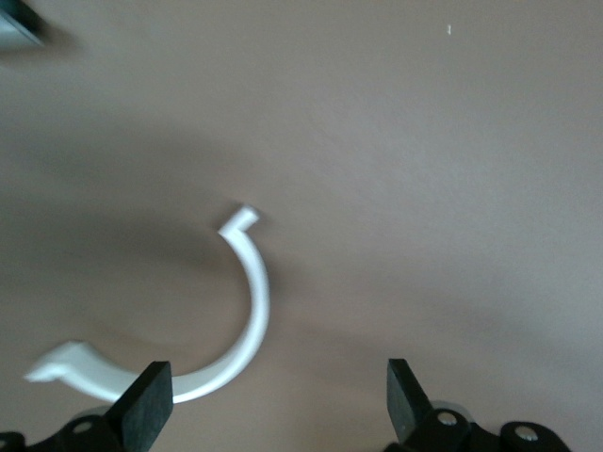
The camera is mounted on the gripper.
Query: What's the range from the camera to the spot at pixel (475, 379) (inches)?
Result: approx. 12.9 in
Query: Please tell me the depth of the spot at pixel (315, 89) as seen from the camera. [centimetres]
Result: approx. 25.5 cm
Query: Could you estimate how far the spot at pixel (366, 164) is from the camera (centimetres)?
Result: approx. 27.2 cm
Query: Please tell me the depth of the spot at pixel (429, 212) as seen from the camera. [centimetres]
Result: approx. 28.7 cm
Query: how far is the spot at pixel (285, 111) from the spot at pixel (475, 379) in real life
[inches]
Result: approx. 11.2 in
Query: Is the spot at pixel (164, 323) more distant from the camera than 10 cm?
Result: yes
